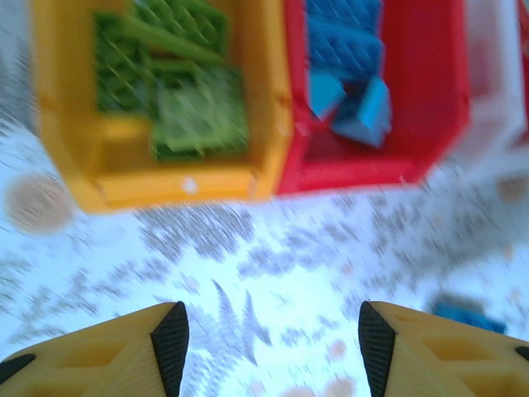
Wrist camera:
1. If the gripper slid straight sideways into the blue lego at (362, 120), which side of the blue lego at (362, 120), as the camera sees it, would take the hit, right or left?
left
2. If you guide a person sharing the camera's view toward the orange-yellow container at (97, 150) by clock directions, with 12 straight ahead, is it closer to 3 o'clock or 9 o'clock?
9 o'clock
